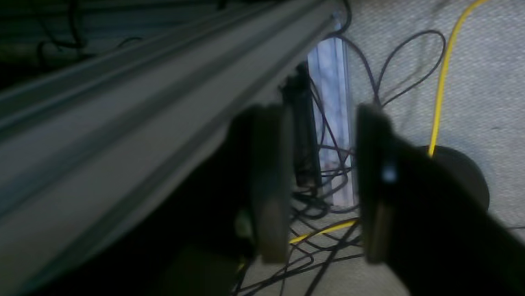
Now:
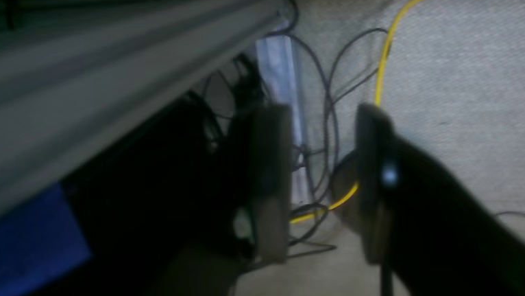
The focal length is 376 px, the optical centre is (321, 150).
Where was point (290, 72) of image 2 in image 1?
[340, 74]
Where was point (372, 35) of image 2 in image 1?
[424, 37]
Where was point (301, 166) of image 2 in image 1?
[350, 169]
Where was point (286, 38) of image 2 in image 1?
[337, 40]
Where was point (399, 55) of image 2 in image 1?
[453, 57]
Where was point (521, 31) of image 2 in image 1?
out of view
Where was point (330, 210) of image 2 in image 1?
hidden
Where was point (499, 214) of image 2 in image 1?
out of view
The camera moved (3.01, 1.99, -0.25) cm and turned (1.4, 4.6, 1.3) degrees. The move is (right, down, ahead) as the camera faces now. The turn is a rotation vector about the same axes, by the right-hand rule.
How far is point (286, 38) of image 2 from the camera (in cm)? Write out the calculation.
Same point in image 1: (337, 40)
Lens distortion: small
With the camera's turn undone = (337, 40) rotated by (-1.4, -4.6, -1.3) degrees = (304, 50)
Parallax in x = 304 − 286 = 18 px
Pixels from centre = 304 − 321 = -17 px
Depth = (focal length × move right − pixels from centre × move ahead) / parallax = (376 × 3.01 − (-17) × (-0.25)) / 18 = (1131.76 − 4.25) / 18 = 1127.51 / 18 = 62.6 cm
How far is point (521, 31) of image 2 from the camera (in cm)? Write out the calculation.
Same point in image 1: out of view, so can't triangulate
Estimated depth ≈ 58.3 cm
